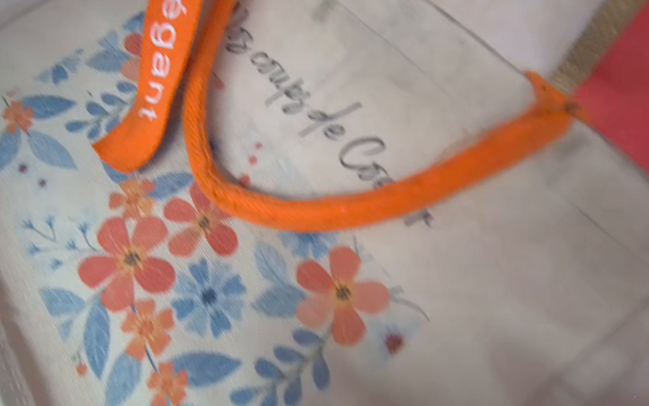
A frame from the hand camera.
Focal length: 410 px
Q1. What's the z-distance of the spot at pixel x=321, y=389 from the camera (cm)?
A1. about 18 cm

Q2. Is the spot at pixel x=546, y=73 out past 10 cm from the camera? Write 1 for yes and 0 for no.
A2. 1

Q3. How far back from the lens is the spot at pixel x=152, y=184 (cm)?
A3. about 21 cm

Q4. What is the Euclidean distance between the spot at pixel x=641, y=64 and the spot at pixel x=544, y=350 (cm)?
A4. about 12 cm

